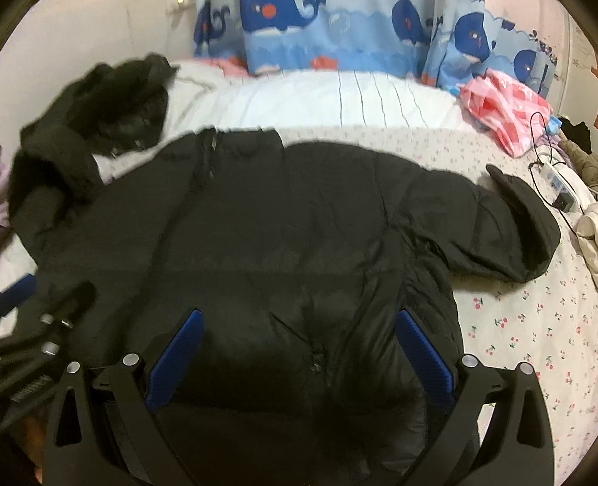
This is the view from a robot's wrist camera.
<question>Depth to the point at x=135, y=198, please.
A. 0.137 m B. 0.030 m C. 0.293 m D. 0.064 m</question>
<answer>C.</answer>
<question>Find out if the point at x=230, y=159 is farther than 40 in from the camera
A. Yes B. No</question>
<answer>B.</answer>
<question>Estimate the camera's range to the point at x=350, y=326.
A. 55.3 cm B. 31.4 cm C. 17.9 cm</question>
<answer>C.</answer>
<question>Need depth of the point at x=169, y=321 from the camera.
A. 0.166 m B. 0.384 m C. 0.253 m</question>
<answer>A.</answer>
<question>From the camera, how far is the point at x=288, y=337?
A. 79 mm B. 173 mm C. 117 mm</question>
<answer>B.</answer>
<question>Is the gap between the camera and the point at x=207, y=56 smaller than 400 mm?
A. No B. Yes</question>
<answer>A.</answer>
